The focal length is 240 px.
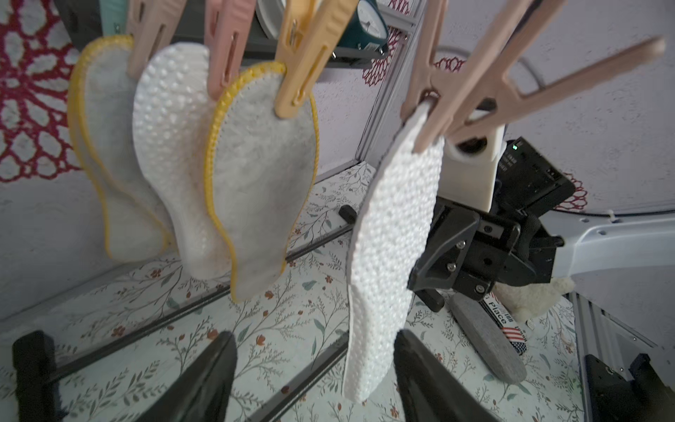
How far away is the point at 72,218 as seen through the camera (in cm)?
35.5

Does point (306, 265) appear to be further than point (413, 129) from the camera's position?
Yes

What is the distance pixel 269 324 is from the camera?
39.5cm

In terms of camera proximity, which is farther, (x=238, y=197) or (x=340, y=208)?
(x=340, y=208)

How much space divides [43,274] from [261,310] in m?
0.341

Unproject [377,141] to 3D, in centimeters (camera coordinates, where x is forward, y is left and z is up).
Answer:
(93.0, -21.8, 25.0)

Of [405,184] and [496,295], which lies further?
[496,295]

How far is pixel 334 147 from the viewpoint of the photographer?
804mm

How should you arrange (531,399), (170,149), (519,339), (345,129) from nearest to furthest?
(170,149)
(531,399)
(519,339)
(345,129)

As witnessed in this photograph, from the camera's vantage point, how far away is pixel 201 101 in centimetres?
13.5

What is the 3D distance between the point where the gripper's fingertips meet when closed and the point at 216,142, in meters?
0.127

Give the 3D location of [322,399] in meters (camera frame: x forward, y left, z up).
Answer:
(0.340, -0.002, -0.258)

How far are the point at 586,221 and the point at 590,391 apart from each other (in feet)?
1.479

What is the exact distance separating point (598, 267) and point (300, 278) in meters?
0.404

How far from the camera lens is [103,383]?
11.69 inches

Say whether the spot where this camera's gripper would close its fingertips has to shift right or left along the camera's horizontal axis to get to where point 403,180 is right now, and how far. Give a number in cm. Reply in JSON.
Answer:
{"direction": "right", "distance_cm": 3.8}

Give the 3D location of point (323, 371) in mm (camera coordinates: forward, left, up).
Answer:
(360, -4, -232)

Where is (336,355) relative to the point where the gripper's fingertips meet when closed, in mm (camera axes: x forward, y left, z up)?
(284, -24, -170)

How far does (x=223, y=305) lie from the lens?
0.399 metres

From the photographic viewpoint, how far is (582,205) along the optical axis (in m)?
0.623

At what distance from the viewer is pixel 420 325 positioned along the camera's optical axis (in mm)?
455

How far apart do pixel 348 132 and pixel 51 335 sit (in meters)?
0.795

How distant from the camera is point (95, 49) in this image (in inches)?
5.46

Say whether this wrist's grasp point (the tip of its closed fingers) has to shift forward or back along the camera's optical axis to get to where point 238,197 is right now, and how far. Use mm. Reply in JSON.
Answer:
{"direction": "forward", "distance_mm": 93}

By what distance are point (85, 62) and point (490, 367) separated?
637mm

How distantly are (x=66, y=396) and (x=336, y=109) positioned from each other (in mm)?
722

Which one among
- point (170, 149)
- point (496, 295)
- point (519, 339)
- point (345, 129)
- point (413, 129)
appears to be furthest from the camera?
point (345, 129)
